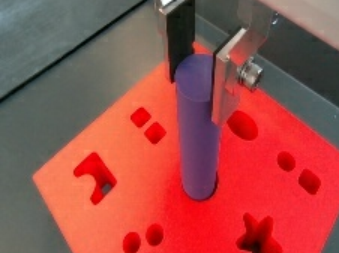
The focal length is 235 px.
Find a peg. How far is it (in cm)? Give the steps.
Location: (195, 141)
Opposite edges: (179, 128), (218, 125)
Apparent size = √((218 − 179)² + (128 − 125)²) = 39 px
Real size ≈ 2.6 cm
Depth = focal length × real size ÷ apparent size = 235 × 2.6 ÷ 39 = 15.7 cm
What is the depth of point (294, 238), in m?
0.195
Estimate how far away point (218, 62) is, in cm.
11.1
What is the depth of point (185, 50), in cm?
14.6
